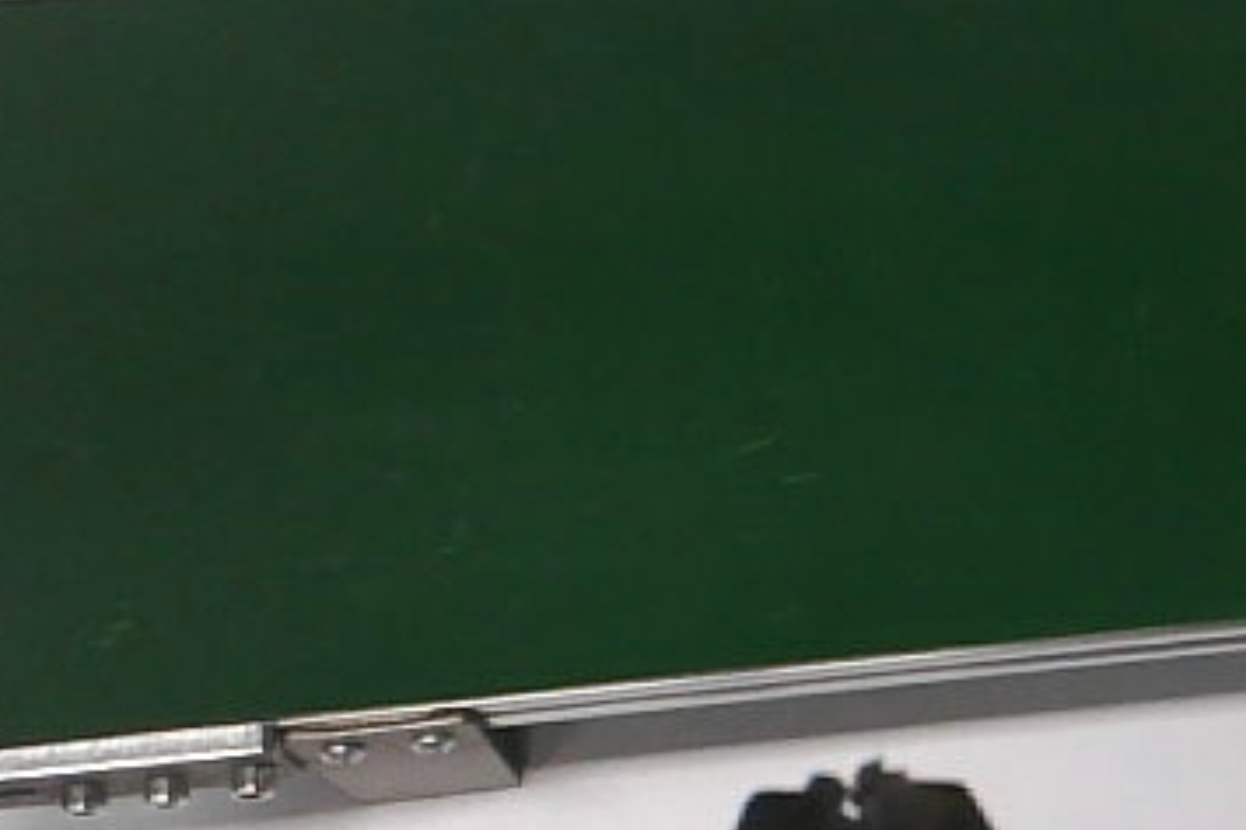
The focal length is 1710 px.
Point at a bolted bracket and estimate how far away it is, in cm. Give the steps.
Location: (435, 751)
Endpoints: (293, 762), (509, 748)
Span in the image = √((509 - 293)² + (762 - 748)²) = 216 px
Physical span ≈ 3.9 cm
Depth = focal length × physical span / span in the image = 1710 × 3.9 / 216 = 30.9 cm
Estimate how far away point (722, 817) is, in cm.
36.7
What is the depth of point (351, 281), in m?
0.326
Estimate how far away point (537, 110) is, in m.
0.339
